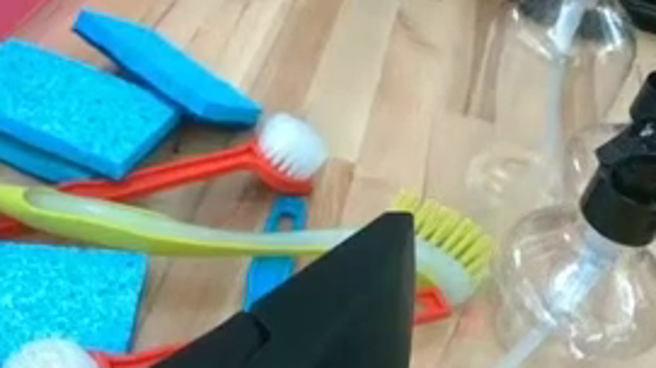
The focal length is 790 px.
From the lens, point (284, 15) is about 62.3 cm away.
Point (463, 207) lies at roughly 49.7 cm from the camera.
The depth of point (37, 216) is 41.0 cm.
